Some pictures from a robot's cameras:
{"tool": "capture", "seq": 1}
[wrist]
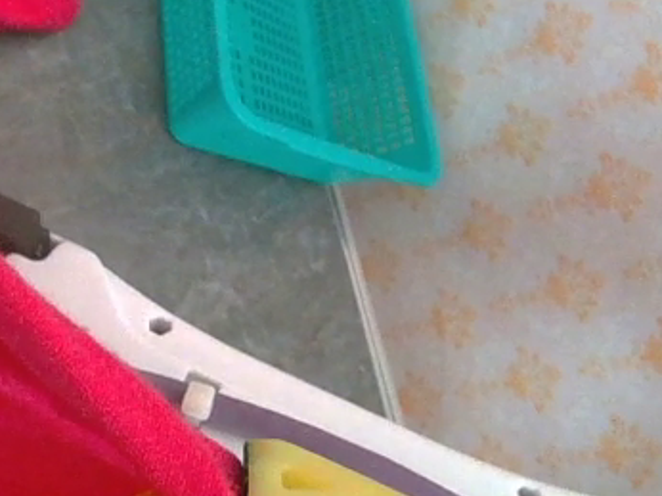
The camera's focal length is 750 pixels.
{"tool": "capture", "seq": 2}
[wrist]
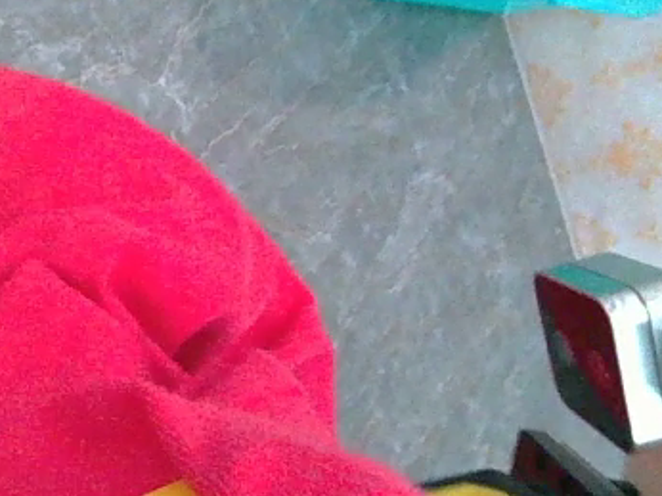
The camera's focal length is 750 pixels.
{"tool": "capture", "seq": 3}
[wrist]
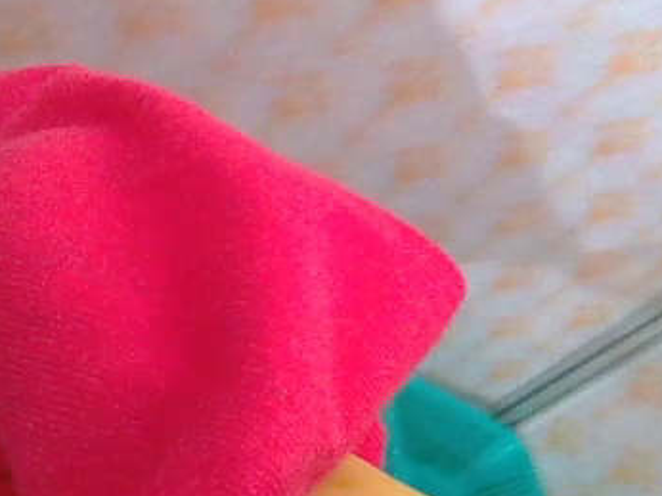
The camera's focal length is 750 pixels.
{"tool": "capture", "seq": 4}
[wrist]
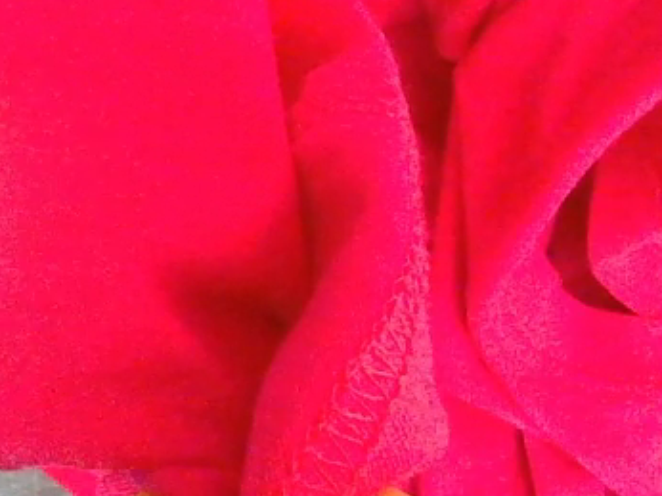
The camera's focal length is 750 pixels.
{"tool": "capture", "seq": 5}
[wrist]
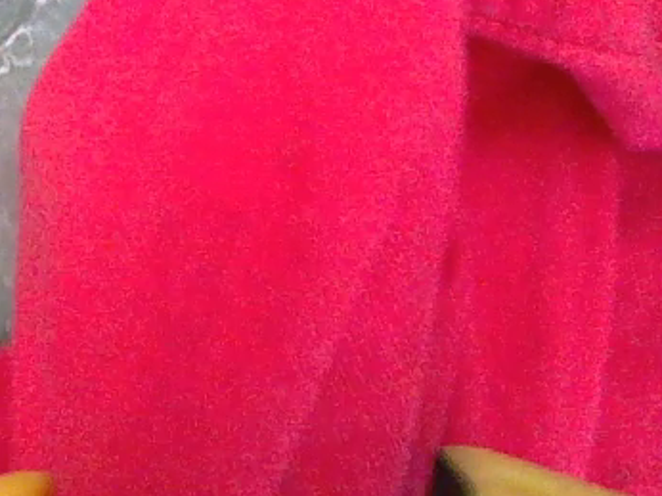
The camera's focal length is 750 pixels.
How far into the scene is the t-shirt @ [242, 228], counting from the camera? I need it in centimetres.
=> 8.9
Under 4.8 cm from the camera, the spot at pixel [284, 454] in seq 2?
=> No
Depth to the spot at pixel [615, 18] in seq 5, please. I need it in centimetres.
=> 11.5
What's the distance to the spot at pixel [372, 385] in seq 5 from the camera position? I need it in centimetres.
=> 9.2
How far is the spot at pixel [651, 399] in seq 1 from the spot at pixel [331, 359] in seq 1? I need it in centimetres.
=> 25.9
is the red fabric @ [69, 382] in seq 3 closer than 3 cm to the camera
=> No
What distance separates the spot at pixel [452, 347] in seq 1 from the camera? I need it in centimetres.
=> 75.7
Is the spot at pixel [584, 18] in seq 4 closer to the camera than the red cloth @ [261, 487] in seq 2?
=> No
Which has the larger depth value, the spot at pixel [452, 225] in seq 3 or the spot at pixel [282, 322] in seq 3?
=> spot at pixel [452, 225] in seq 3
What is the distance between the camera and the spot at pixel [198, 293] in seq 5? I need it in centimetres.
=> 8.8
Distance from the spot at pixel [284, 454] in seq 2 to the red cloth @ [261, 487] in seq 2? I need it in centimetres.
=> 0.5
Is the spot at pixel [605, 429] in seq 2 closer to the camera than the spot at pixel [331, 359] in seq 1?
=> Yes
